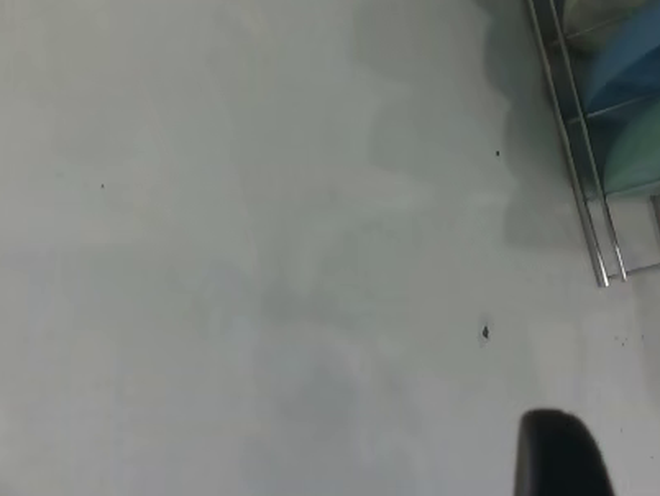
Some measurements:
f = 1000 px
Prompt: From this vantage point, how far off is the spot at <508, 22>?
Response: 428 millimetres

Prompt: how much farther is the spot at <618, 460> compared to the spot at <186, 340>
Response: 160 millimetres

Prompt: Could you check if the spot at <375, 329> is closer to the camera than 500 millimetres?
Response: Yes

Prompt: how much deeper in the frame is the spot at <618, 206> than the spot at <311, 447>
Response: 191 millimetres

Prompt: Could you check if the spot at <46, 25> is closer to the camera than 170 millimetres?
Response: No

